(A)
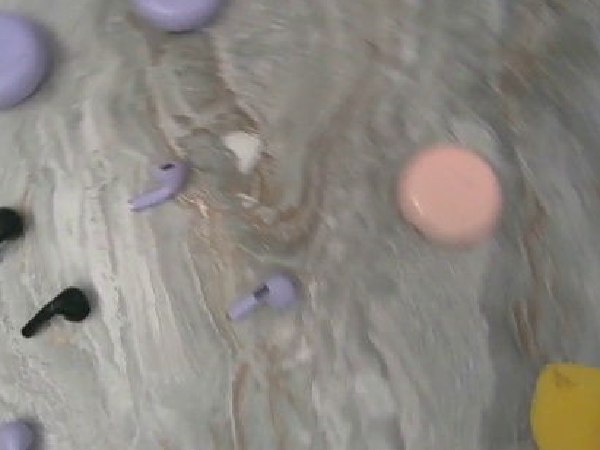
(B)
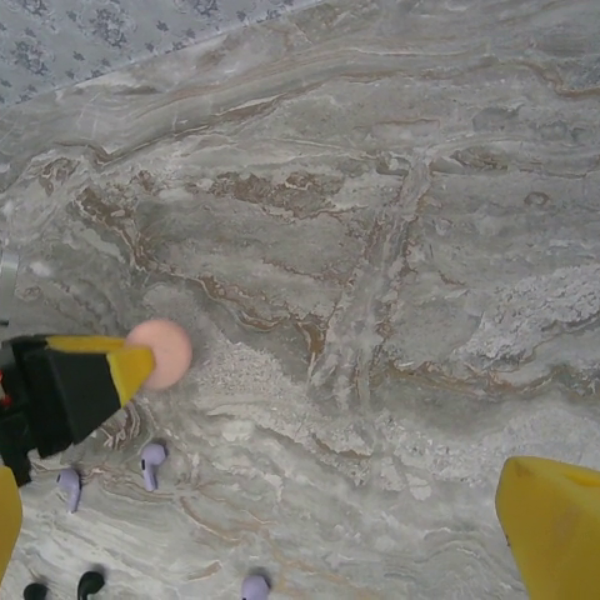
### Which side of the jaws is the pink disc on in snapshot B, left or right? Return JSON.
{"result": "left"}

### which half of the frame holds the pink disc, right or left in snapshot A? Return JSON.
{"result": "right"}

